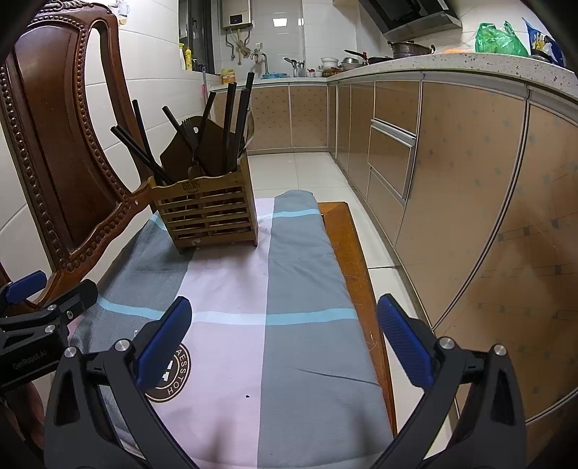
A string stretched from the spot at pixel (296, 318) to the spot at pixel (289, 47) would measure 108.7 inches.
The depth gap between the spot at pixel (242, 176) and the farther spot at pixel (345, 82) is 38.1 inches.
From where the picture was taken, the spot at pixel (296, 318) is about 9.1 inches away.
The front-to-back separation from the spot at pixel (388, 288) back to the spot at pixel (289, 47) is 42.9 inches.
